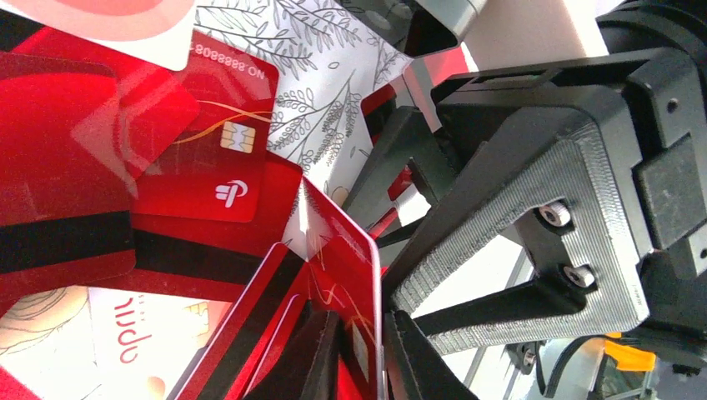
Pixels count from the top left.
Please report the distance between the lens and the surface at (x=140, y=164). About 97 millimetres from the camera.
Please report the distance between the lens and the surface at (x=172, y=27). About 98 millimetres from the camera.
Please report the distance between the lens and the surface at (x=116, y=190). About 94 millimetres from the camera.
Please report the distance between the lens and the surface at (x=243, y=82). About 115 millimetres from the camera.
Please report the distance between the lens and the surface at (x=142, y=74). About 94 millimetres from the camera.
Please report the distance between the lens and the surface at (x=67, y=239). About 88 millimetres from the camera.
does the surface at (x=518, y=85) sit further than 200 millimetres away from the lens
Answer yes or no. No.
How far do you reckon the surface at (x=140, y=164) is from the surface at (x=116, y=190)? Around 9 millimetres, point to point.
